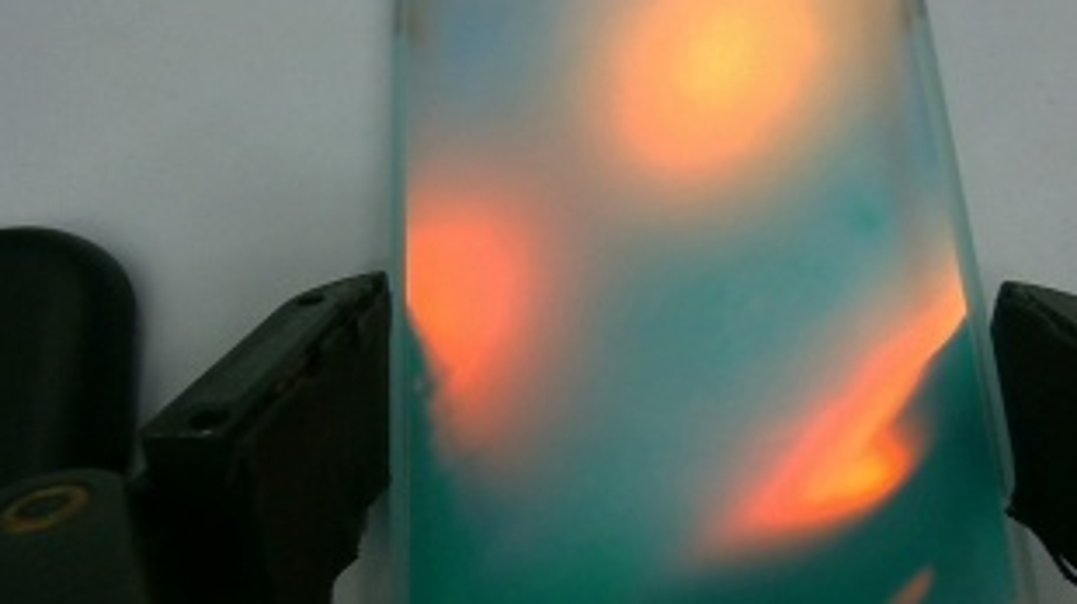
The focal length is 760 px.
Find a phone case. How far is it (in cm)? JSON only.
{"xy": [703, 536], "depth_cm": 8.0}
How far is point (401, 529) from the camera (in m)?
0.082
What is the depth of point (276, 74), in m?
0.111
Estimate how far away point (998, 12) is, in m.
0.115
